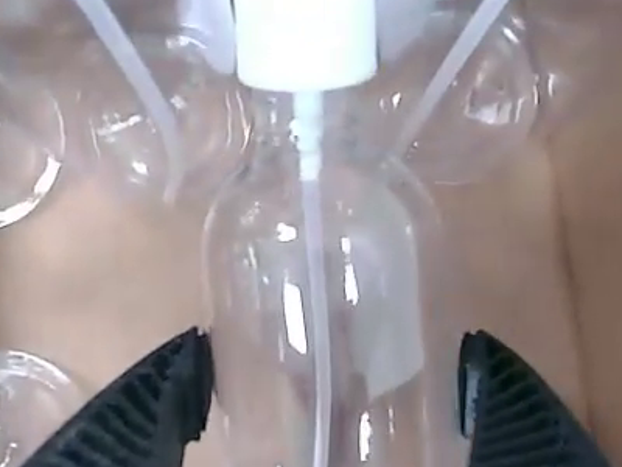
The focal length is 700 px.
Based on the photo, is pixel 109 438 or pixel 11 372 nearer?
pixel 109 438

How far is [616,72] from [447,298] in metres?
0.056

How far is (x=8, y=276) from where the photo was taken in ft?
0.532

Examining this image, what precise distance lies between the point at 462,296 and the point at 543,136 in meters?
0.040

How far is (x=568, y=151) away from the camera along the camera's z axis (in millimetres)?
154

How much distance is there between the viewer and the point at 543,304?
15.7cm

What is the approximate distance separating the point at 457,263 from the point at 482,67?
0.044 metres

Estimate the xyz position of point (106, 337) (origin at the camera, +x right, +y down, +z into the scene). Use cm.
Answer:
(-4.7, 2.4, 16.1)

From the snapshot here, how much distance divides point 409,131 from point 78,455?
0.099 metres

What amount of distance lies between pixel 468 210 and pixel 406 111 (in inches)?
1.03

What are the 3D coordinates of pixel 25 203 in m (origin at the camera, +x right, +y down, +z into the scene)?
(-0.067, -0.007, 0.164)

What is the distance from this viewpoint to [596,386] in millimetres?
151

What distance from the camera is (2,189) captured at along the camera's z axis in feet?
0.537

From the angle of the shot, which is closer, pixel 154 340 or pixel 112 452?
pixel 112 452

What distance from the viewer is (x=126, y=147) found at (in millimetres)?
164

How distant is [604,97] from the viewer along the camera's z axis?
0.138 metres

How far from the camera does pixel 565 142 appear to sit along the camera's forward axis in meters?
0.155

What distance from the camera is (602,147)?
140 millimetres

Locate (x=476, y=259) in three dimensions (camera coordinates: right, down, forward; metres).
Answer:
(0.037, 0.006, 0.158)

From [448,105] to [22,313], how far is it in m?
0.108
